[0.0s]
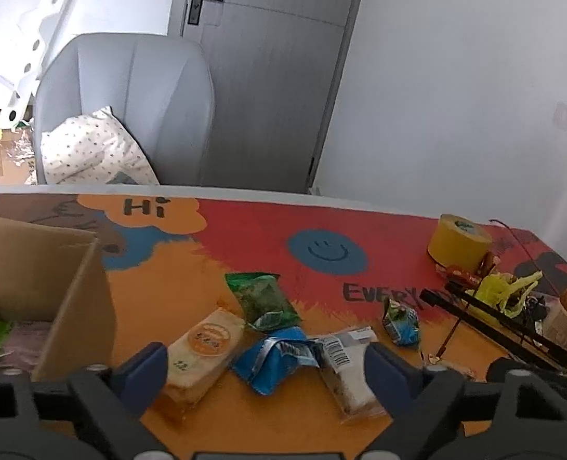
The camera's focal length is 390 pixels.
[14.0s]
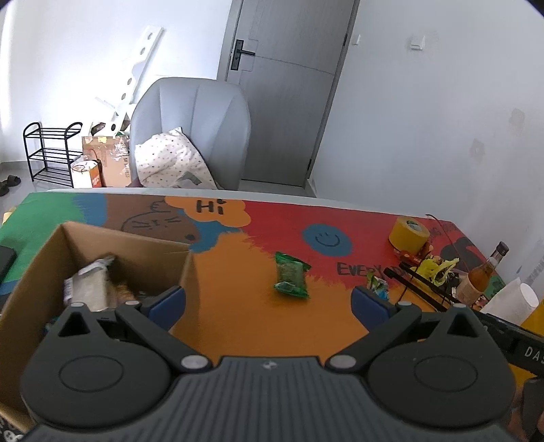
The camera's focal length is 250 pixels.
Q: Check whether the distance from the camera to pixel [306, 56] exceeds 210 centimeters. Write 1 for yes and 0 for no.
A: 0
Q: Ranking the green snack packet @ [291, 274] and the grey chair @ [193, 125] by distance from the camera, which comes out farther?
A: grey chair
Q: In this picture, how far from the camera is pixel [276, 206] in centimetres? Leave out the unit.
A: 50.6
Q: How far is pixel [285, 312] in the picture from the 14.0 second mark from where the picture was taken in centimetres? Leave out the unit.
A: 31.1
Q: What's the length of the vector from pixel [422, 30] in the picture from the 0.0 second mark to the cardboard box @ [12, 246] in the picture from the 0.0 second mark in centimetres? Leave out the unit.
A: 140.8
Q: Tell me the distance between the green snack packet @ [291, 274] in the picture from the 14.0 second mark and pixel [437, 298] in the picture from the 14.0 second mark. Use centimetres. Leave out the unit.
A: 28.9
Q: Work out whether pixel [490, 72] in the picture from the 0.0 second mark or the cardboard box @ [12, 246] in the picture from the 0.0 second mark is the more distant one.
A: pixel [490, 72] in the picture from the 0.0 second mark
